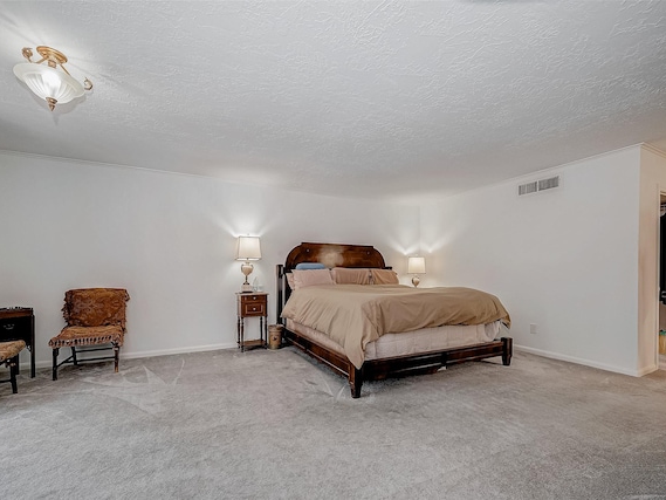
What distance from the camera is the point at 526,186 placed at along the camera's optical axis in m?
4.70

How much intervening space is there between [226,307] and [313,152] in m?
2.65

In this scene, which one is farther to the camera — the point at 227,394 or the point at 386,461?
the point at 227,394

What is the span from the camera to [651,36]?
1.88 m

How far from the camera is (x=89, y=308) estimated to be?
3761 mm

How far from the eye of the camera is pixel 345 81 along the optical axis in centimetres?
225

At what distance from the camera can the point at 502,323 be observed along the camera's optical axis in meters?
4.02

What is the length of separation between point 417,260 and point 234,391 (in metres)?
4.14

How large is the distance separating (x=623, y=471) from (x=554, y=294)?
279 centimetres

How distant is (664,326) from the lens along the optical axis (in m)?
4.19

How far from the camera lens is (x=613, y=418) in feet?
8.52

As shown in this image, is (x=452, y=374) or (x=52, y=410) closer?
(x=52, y=410)

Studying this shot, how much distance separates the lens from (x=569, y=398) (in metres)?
2.98

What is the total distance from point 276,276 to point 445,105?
354cm

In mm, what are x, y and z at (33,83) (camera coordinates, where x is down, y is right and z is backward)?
(-985, -1778, -1876)

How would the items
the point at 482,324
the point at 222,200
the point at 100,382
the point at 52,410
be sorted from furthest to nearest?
the point at 222,200
the point at 482,324
the point at 100,382
the point at 52,410

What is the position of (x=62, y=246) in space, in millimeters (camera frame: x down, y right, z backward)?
(-43, -3326, -3899)

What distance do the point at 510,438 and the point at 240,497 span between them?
1.81 m

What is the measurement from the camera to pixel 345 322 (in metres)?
3.23

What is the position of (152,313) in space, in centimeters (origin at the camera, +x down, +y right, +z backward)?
(86, -245, -433)

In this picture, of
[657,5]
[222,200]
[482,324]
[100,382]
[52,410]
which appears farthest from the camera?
[222,200]

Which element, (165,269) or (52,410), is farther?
(165,269)

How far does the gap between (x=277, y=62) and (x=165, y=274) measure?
3471 millimetres
